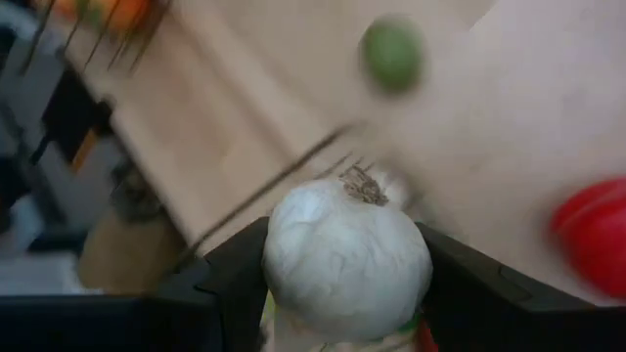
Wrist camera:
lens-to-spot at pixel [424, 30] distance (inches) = 10.7
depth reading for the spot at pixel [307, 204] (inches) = 3.5
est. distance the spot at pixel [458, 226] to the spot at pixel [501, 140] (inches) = 3.1
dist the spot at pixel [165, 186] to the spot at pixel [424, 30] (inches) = 13.9
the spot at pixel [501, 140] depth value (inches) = 10.0
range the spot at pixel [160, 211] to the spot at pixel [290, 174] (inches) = 7.7
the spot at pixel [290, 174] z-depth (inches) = 13.3
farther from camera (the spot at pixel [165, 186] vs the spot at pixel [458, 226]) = spot at pixel [165, 186]
